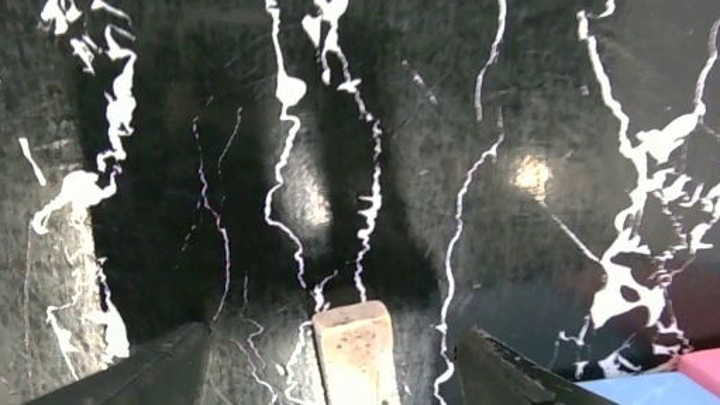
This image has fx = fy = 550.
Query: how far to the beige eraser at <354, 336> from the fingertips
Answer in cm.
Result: About 0.7 cm.
